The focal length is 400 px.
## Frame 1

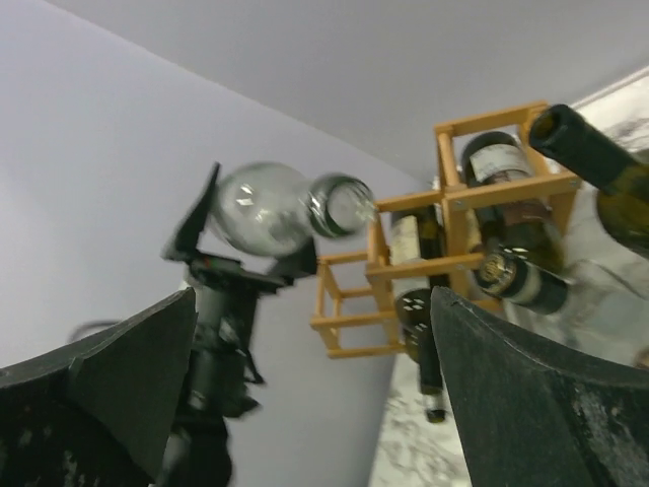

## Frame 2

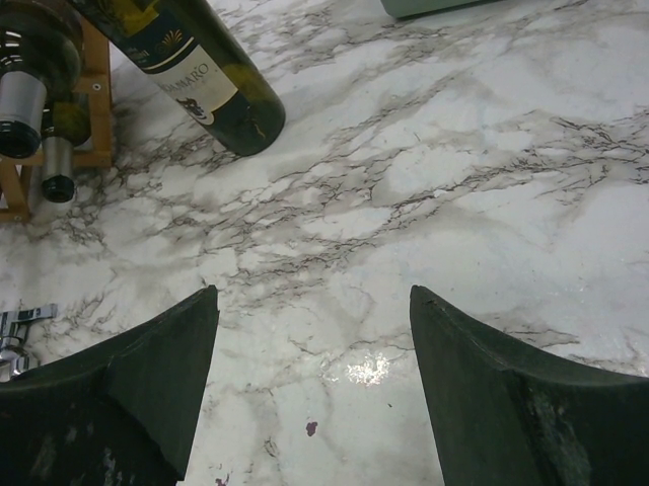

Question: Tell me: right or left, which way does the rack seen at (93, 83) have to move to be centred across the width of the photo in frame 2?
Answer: Right

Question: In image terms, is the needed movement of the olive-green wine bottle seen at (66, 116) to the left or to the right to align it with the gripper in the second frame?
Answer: Right

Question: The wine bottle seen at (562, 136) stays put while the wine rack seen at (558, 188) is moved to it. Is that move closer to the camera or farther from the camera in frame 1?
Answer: Closer

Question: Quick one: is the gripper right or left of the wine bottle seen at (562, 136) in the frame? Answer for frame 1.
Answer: Left

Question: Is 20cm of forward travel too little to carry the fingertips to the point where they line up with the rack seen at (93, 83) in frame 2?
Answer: Yes

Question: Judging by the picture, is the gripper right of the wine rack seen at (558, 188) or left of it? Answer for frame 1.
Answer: Left

